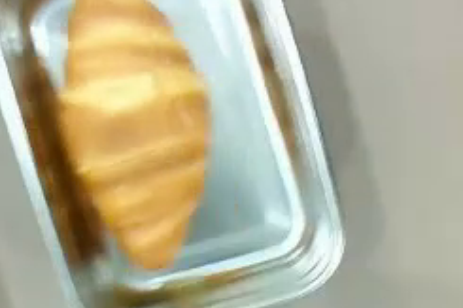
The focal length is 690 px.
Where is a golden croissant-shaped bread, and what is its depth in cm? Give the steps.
Location: (133, 97)
Edge pixels: (61, 119), (208, 119)
Size in pixels = 208 − 61 = 147 px
True size ≈ 6.8 cm
Distance from the camera = focal length × true size / size in pixels = 690 × 6.8 / 147 = 31.9 cm
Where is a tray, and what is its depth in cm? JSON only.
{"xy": [267, 239], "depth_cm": 34.6}
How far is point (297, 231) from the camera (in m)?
0.338
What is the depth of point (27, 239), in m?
0.363
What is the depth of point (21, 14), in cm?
31.2
